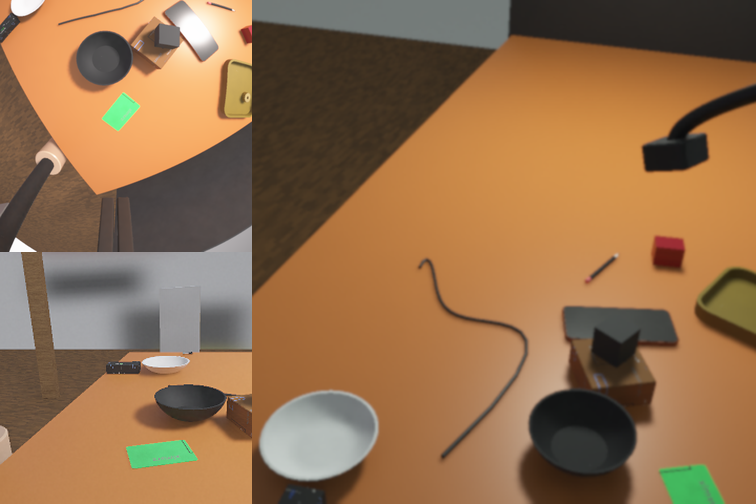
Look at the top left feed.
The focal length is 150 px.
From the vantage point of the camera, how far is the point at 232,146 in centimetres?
53.2

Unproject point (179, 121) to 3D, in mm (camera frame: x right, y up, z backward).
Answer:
(140, 13, -368)

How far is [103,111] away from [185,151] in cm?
26.1

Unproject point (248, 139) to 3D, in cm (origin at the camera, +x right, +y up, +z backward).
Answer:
(56.1, -5.9, -49.9)

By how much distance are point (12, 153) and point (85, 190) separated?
1.008 metres

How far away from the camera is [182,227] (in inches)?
14.21

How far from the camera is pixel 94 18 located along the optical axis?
0.269 metres

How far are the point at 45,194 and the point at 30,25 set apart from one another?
1972mm

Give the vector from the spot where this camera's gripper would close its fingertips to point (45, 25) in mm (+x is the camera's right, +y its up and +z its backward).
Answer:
(-183, 323, -144)

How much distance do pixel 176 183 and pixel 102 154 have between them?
1.129ft

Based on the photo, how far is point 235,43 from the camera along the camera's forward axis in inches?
11.39

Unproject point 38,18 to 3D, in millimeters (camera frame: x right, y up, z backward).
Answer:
(-216, 279, -253)

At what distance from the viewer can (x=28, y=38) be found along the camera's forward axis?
0.890 ft

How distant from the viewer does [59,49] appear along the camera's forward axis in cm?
29.2

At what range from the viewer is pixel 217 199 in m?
0.382

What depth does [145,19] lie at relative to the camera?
0.274m

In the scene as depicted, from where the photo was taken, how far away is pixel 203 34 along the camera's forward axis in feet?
0.915

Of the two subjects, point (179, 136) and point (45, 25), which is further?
point (179, 136)

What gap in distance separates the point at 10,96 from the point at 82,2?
1366 mm

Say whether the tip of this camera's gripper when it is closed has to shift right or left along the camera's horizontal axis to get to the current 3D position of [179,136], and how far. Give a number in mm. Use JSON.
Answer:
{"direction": "right", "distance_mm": 157}

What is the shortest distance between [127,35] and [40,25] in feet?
0.735
